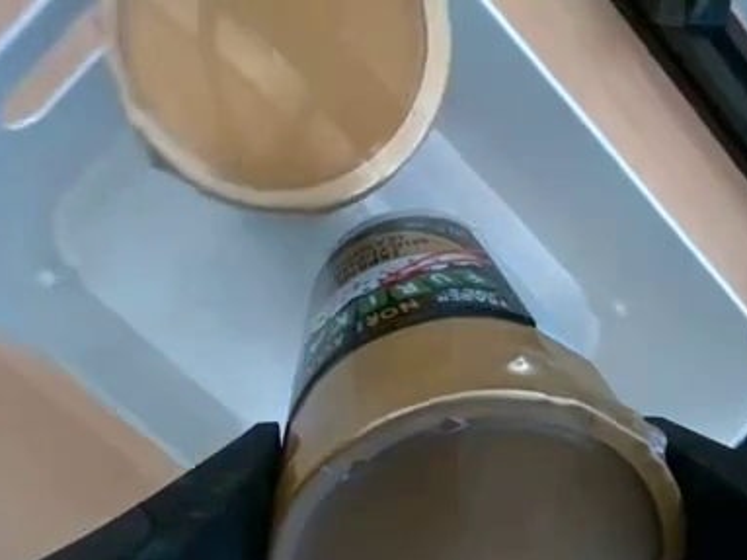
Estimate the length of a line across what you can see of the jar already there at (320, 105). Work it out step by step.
True size ≈ 5.3 cm
Edge pixels: (125, 105), (437, 105)
Size in pixels = 437 - 125 = 312 px
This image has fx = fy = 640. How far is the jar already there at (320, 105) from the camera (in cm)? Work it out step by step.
Distance from the camera = focal length * true size / size in pixels = 640 * 5.3 / 312 = 10.9 cm
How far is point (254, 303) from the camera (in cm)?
22.2
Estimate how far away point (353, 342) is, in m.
0.103
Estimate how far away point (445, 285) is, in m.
0.111
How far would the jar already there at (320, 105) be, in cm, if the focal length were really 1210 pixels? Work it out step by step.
Distance from the camera = focal length * true size / size in pixels = 1210 * 5.3 / 312 = 20.6 cm
